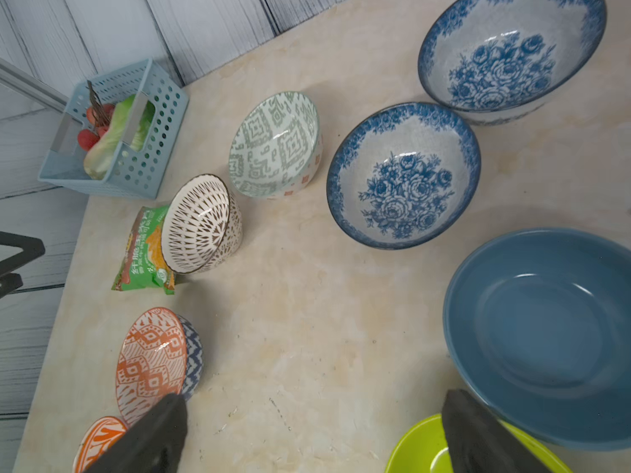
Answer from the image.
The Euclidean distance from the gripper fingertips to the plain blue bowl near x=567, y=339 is 19 centimetres.
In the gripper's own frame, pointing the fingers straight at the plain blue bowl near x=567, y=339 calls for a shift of 17 centimetres right and 6 centimetres down.
